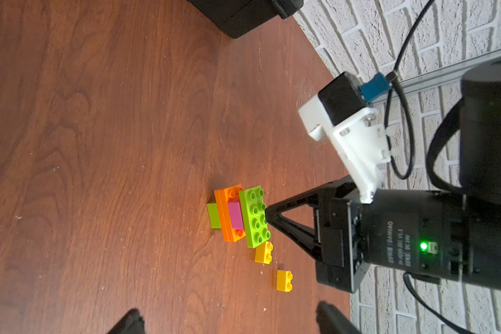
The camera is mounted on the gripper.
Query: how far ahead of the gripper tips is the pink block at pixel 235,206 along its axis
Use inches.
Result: Looks like 7.1 inches.
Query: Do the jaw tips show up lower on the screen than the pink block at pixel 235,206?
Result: Yes.
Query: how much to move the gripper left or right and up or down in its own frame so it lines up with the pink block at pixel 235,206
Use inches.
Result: The gripper should go 0.1 inches right and 2.6 inches down.
